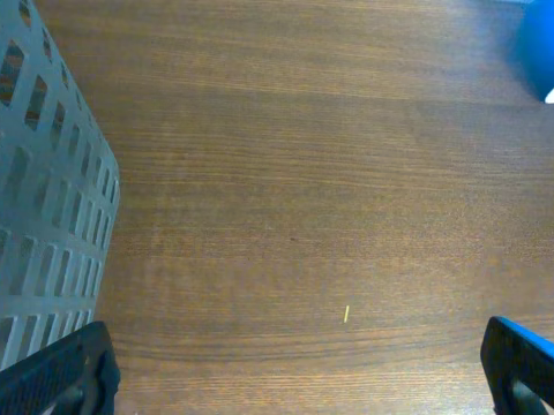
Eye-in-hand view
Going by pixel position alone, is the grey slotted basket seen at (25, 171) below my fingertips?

No.

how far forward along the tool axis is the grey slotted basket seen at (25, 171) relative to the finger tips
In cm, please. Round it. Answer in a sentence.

Along where the gripper points, the separation between its tips and the grey slotted basket is 11 centimetres.

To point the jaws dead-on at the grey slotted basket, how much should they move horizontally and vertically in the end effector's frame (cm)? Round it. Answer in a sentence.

Lining the jaws up with the grey slotted basket requires a translation of 14 centimetres left and 1 centimetre up.

